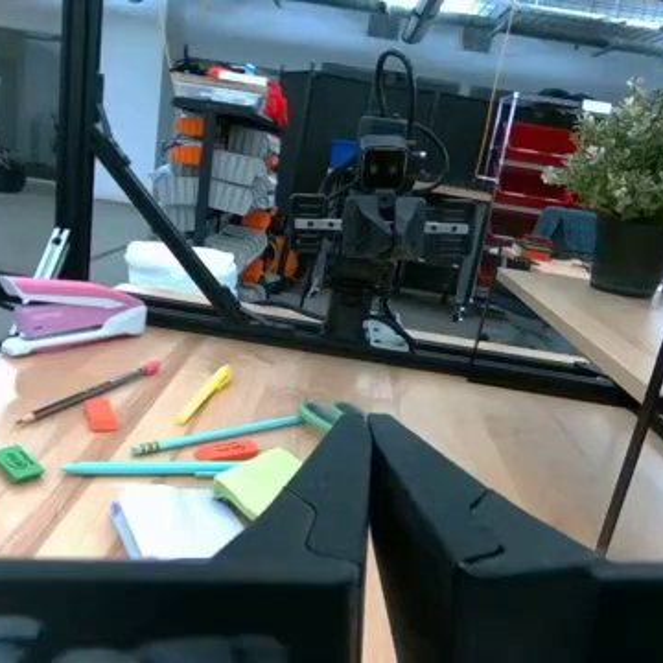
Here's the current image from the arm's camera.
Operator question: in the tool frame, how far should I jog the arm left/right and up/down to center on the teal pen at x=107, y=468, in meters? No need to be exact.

In the gripper's own frame, pointing the fingers straight at the teal pen at x=107, y=468 calls for a shift of 0.15 meters to the left and 0.19 meters down.

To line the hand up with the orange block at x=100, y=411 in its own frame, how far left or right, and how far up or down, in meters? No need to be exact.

The gripper should go 0.19 meters to the left and 0.19 meters down.

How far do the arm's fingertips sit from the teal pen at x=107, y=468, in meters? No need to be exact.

0.36 meters in a straight line.

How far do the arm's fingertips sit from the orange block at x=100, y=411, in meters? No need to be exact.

0.45 meters in a straight line.

